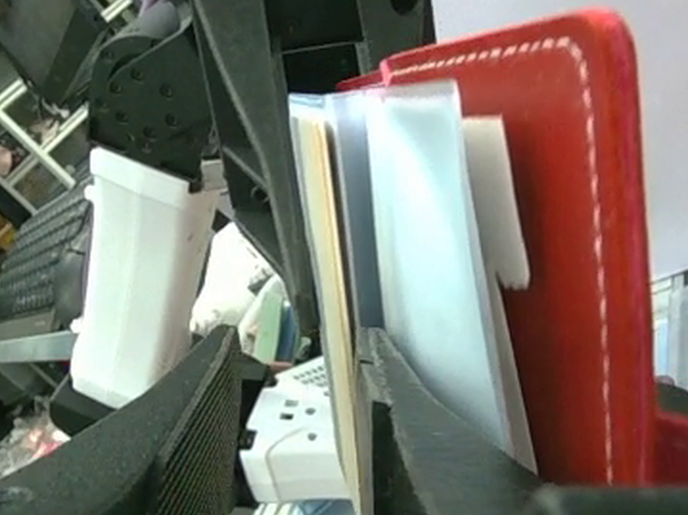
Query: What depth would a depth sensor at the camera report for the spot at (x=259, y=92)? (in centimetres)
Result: 21.0
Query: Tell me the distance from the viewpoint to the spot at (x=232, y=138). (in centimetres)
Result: 24.9
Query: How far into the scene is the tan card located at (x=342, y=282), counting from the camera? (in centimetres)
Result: 15.3
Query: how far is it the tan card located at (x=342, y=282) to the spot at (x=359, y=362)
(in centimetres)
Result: 2.2
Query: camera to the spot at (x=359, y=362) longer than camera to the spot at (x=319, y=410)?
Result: No
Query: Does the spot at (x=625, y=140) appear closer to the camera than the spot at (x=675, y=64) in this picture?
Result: Yes
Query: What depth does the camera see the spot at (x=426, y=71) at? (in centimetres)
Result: 12.9
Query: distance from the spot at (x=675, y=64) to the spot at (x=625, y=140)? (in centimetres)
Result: 57.4
